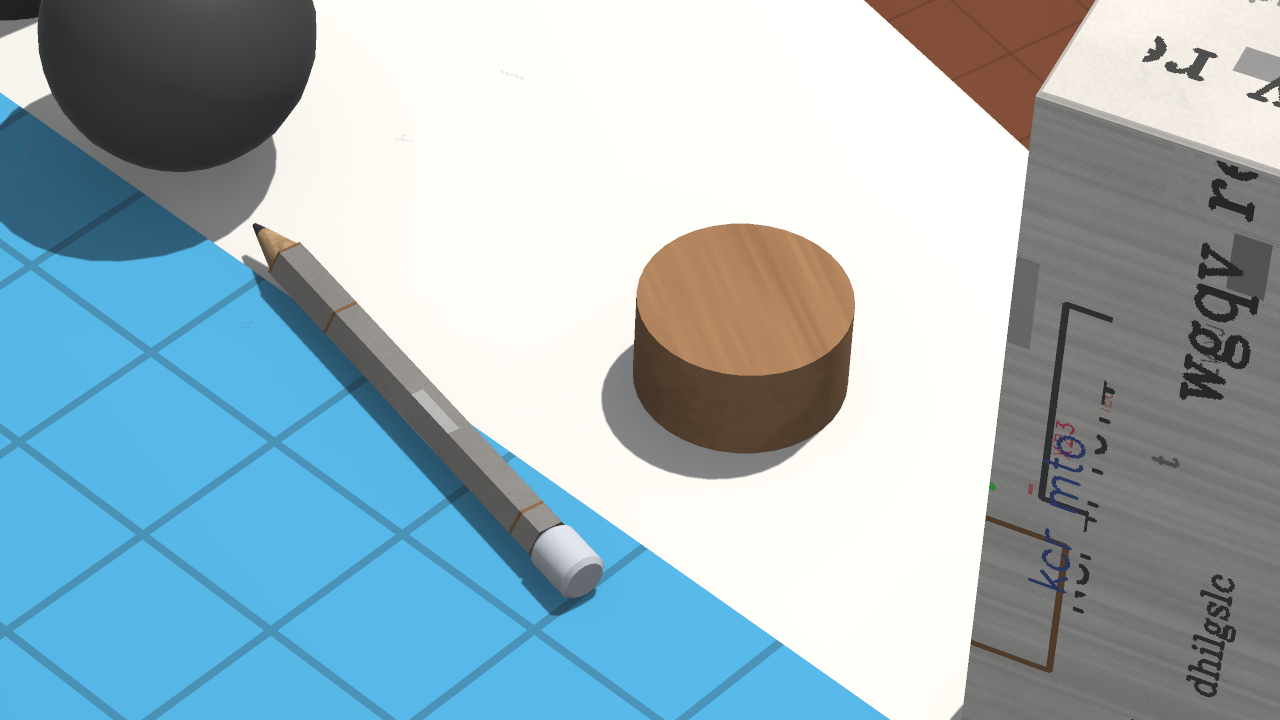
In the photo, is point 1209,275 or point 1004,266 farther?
point 1004,266

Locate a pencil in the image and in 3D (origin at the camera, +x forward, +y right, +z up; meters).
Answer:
[433, 417], at (1.018, -0.040, -0.011)

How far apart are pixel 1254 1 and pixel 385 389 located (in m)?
0.232

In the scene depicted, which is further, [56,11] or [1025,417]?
[56,11]

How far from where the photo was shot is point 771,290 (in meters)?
1.031

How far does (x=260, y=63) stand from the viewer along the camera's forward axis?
3.433 ft

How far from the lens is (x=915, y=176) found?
108.8cm

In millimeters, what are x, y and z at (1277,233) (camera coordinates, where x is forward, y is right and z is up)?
(844, 103, 20)

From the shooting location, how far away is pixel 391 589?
3.275ft

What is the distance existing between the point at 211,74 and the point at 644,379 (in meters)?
0.106

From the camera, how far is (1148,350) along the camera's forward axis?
2.865 ft

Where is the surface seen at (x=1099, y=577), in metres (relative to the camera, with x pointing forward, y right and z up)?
(0.914, 0.080, -0.038)

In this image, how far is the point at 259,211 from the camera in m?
1.074

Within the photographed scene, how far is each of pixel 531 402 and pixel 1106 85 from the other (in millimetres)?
219

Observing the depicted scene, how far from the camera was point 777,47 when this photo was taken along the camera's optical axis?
43.92 inches

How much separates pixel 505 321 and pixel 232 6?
0.084 meters

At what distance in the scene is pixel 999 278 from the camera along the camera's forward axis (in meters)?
1.067

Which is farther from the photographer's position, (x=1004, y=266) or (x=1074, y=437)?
(x=1004, y=266)
